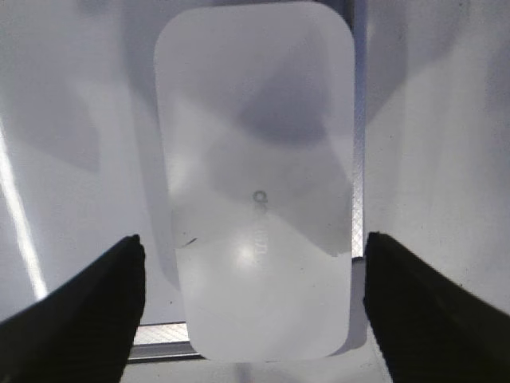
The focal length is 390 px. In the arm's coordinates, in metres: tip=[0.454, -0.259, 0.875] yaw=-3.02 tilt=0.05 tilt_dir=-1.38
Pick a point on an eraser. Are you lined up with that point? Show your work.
Eraser: at (256, 175)
Where the gripper would land: (252, 237)
Offset right in the image ~ 0.001 m
Offset up in the image ~ 0.022 m
Image right, in the arm's axes = (cos(yaw), sin(yaw)) = (cos(-3.02), sin(-3.02)) = (-0.993, -0.121)
Image up, in the arm's axes = (-sin(yaw), cos(yaw)) = (0.121, -0.993)
Move = offset right * image right + offset up * image up = 0.001 * (-0.993, -0.121) + 0.022 * (0.121, -0.993) = (0.002, -0.022) m
Goal = tip + move = (0.454, -0.259) + (0.002, -0.022) = (0.456, -0.281) m
Length of the move = sqrt(0.002**2 + (-0.022)**2) = 0.022 m
Lined up (within 0.02 m)? 0.022 >= 0.02, so no
